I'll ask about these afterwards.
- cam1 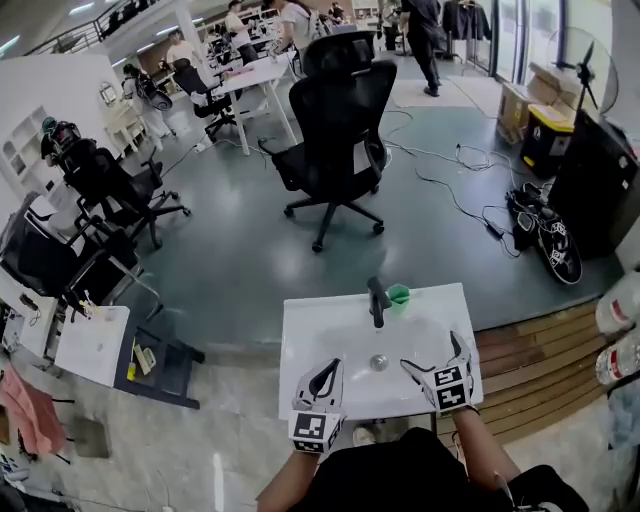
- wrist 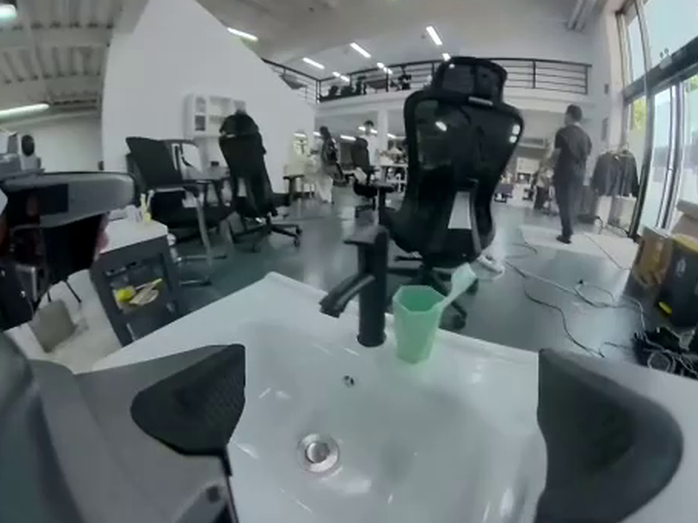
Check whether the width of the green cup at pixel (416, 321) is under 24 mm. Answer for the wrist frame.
No
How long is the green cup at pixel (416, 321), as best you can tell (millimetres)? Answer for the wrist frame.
~110 mm
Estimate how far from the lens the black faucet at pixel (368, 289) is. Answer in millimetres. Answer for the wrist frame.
~304 mm
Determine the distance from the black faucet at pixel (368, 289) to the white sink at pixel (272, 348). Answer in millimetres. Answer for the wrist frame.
~187 mm
